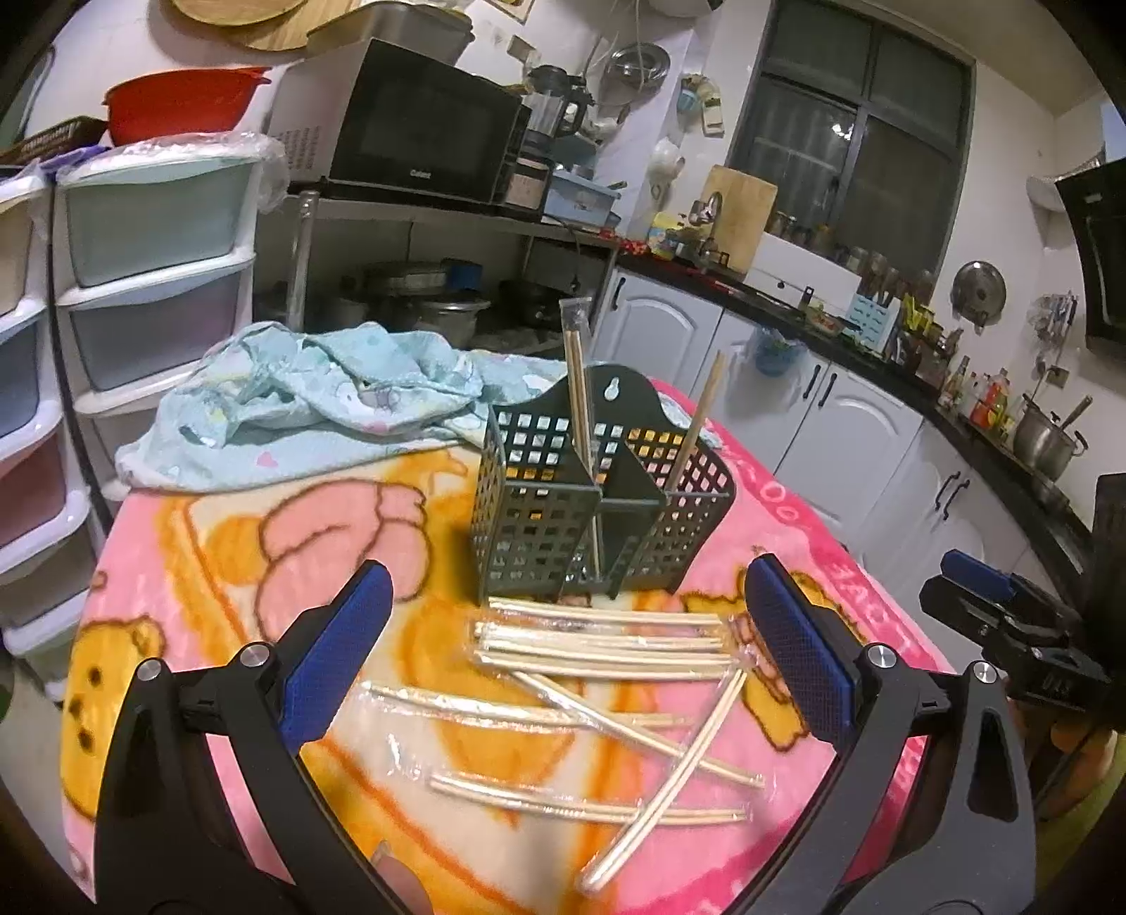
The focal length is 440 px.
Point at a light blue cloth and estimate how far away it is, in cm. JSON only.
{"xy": [275, 405], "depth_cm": 36.0}
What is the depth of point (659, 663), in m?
0.28
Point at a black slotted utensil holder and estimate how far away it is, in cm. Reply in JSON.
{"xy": [537, 500], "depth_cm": 25.7}
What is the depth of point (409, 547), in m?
0.32
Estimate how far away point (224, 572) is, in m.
0.23
